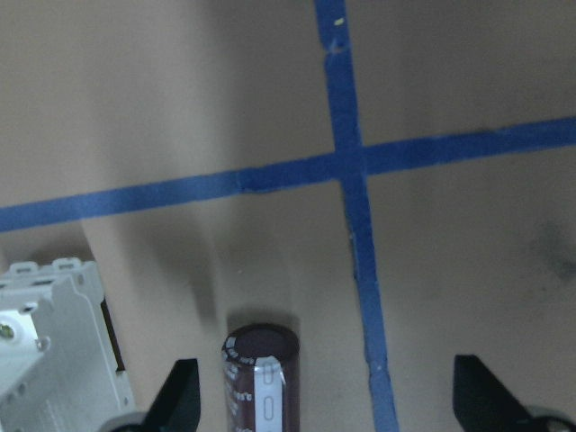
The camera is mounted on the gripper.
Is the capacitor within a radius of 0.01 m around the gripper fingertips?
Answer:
no
